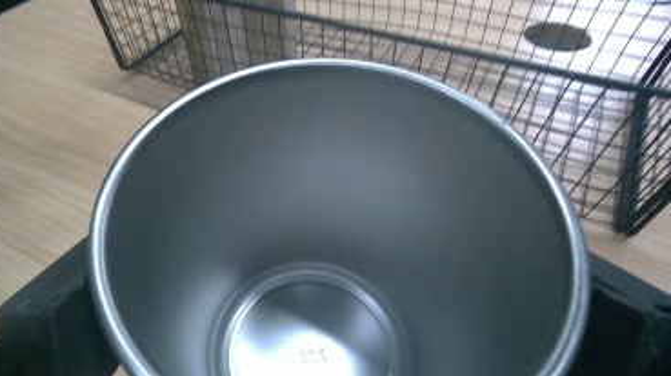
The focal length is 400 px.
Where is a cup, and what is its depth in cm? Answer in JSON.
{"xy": [328, 253], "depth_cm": 11.6}
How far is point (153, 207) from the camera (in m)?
0.082
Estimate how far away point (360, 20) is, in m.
0.365
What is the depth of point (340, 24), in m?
0.202
